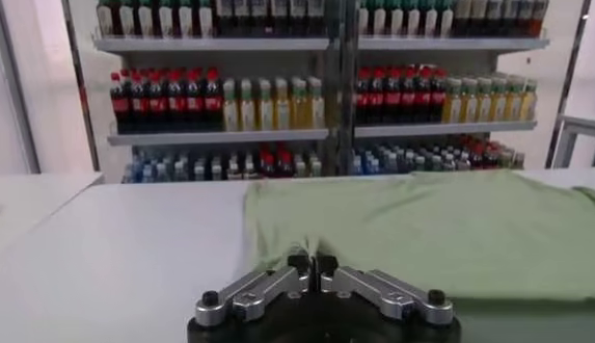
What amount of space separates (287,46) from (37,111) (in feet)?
5.093

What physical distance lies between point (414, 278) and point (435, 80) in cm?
132.5

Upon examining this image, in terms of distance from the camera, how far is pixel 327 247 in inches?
16.36

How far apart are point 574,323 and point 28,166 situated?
7.987 ft

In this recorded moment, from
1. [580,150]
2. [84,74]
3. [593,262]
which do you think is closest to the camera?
[593,262]

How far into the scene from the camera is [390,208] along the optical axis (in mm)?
528

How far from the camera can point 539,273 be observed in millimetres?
364

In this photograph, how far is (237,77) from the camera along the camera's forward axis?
1.662m

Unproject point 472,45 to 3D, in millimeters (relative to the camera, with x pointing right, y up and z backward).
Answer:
(753, 540, -1486)

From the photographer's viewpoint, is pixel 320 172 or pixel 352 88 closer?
pixel 352 88

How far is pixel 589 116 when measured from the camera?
53.65 inches

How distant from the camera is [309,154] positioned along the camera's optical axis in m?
1.616

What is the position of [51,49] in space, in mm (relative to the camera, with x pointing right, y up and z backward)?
(-1369, 677, -1874)

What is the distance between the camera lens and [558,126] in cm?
148.1

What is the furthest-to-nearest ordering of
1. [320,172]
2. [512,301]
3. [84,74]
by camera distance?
[320,172], [84,74], [512,301]

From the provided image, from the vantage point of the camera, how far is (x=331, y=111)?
1403mm

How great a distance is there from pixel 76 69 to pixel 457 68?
174.5 cm

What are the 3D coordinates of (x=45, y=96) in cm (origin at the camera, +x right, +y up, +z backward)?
(-145.0, 43.2, -193.0)

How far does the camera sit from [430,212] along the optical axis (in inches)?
20.41

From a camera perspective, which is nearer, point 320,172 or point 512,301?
point 512,301

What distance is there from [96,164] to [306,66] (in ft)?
3.390

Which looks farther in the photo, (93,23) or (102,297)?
(93,23)

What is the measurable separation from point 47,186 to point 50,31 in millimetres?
1746
